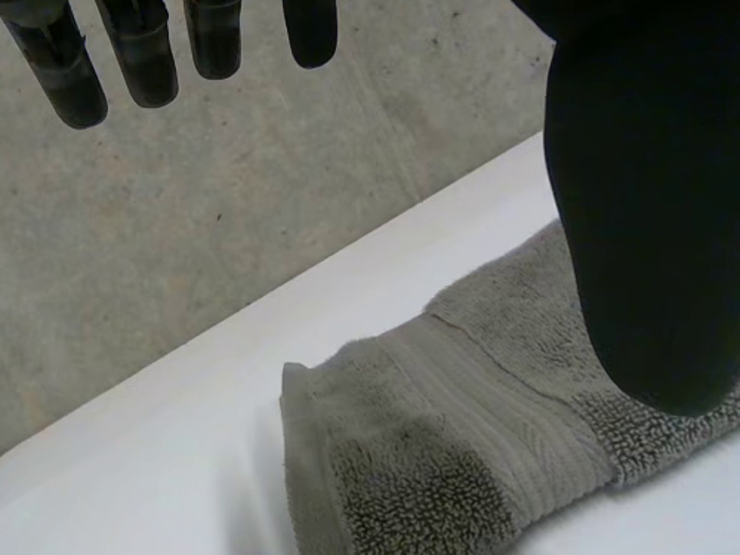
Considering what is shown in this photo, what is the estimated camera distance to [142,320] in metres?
0.604

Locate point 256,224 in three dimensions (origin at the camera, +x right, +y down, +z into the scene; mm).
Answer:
(-124, -58, 628)

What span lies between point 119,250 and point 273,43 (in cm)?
26.9

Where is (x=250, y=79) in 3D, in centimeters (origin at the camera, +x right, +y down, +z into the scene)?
(-12.5, -20.8, 60.0)

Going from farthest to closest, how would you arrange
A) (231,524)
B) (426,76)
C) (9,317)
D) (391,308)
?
(426,76) → (9,317) → (391,308) → (231,524)

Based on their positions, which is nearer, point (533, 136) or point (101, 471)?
point (101, 471)

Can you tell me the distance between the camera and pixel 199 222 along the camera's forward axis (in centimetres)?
60.7

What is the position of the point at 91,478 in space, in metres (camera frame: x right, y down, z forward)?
(-0.213, 0.154, 0.428)

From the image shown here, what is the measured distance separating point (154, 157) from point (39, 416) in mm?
297

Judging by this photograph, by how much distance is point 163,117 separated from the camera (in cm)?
57.7

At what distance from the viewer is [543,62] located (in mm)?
715

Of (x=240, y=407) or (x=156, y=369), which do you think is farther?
(x=156, y=369)

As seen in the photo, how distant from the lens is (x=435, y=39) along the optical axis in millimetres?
663

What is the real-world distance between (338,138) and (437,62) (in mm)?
146

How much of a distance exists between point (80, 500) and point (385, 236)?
0.380 metres

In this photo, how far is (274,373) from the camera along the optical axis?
447 millimetres

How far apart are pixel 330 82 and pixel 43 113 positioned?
0.959 feet

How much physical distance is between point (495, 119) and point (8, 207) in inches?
21.30

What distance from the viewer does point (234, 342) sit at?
1.805 ft

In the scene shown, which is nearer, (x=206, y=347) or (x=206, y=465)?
(x=206, y=465)

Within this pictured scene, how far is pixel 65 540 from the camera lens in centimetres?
36.1

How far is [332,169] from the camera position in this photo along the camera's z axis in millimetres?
647

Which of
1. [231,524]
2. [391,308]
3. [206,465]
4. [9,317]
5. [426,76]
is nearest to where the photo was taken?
[231,524]
